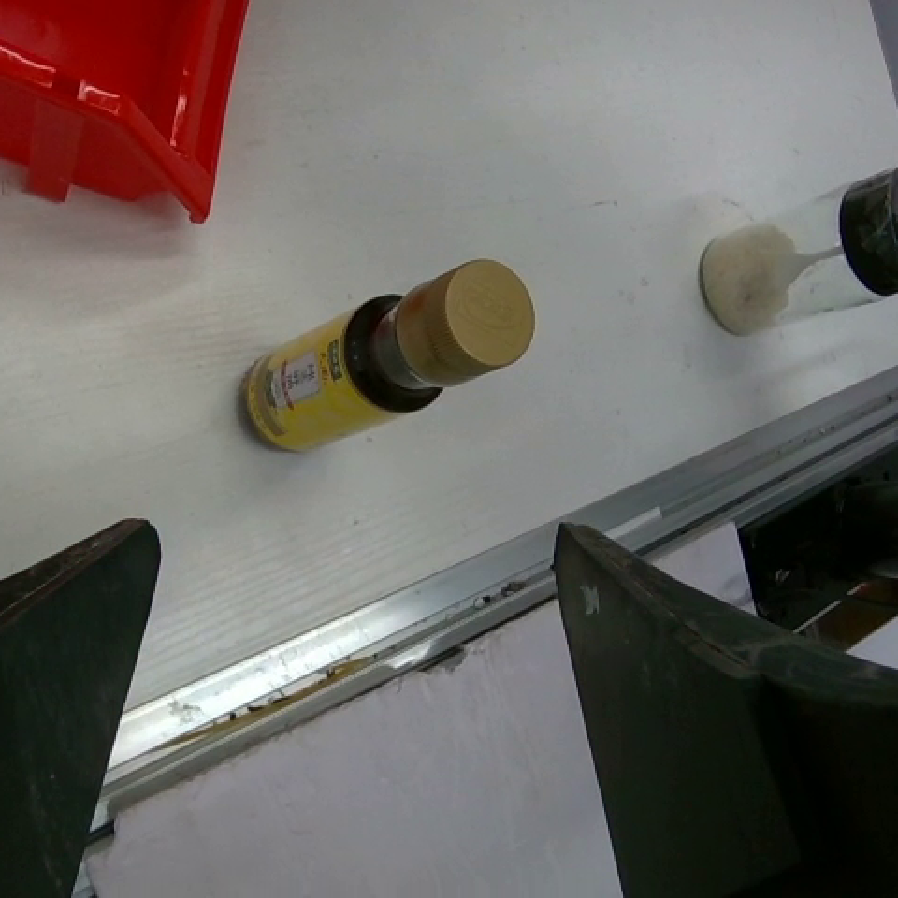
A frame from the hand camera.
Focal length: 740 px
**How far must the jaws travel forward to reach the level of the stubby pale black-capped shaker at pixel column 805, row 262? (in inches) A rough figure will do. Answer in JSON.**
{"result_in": 10}

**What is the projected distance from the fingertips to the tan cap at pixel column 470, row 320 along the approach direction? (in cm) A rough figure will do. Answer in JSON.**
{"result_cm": 6}

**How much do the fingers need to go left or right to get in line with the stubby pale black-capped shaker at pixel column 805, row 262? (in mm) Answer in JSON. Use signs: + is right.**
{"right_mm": 232}

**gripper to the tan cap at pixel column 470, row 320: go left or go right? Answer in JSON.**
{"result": "right"}

